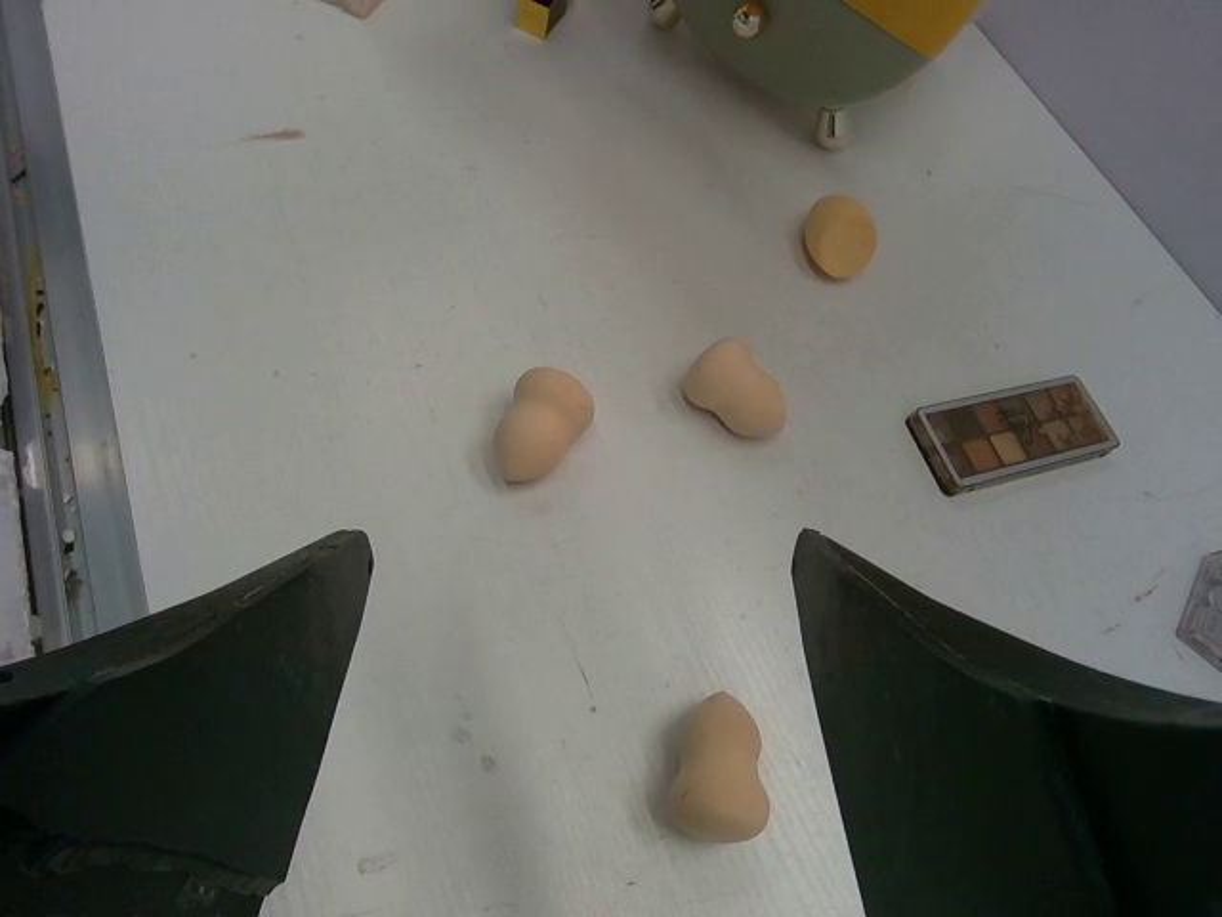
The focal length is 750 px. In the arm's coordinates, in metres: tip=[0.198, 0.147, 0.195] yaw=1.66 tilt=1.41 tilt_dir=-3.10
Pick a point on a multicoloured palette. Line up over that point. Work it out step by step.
Multicoloured palette: at (995, 438)
Where the gripper would land: (488, 726)
Error right in the picture ≈ 0.273 m
Error up in the picture ≈ 0.169 m
Picture right, in the arm's axes = (cos(yaw), sin(yaw)) = (cos(1.66), sin(1.66)) = (-0.089, 0.996)
Picture up, in the arm's axes = (-sin(yaw), cos(yaw)) = (-0.996, -0.089)
Move = error right × picture right + error up × picture up = 0.273 × (-0.089, 0.996) + 0.169 × (-0.996, -0.089) = (-0.193, 0.257) m
New position = tip + move = (0.198, 0.147) + (-0.193, 0.257) = (0.005, 0.404) m
Distance to move = √((-0.193)² + 0.257²) = 0.321 m
Lined up before moving (within 0.02 m)? 0.321 ≥ 0.02, so no
